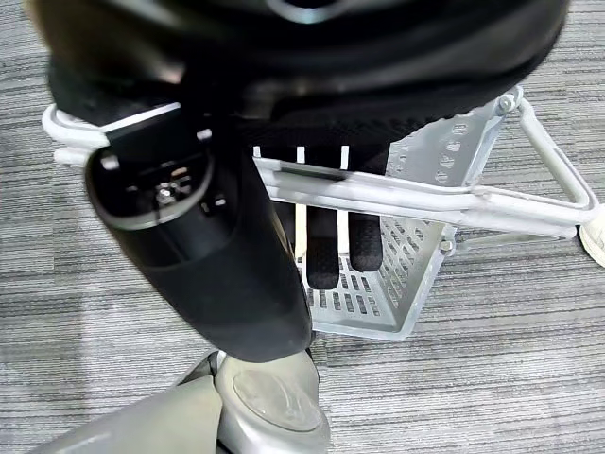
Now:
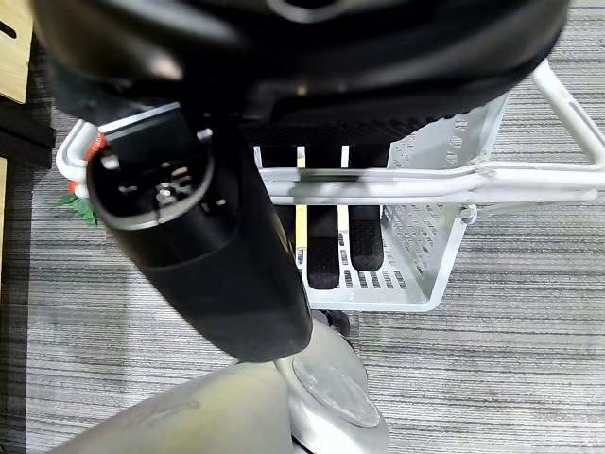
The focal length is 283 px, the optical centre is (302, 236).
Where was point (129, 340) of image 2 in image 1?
[87, 371]
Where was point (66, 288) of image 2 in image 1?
[14, 322]
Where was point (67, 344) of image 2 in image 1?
[21, 383]
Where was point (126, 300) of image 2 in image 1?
[80, 329]
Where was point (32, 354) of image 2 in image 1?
out of view
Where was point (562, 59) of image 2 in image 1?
hidden
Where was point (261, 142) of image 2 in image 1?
on the gripper
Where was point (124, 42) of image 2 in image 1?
on the gripper
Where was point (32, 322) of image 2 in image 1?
out of view
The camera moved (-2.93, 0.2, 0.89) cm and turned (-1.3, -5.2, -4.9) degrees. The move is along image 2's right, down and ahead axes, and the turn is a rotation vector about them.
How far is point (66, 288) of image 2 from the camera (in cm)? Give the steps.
Same point in image 1: (14, 322)
Lens distortion: small
Without the rotation = (14, 322) rotated by (1.3, 5.2, 4.9) degrees = (58, 287)
Disparity in x = 58 − 66 = -8 px, too small to triangulate
Depth by eye ≈ 58.2 cm
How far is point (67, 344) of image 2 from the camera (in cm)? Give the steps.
Same point in image 1: (21, 383)
Lens distortion: too large to triangulate
Depth by eye ≈ 57.6 cm
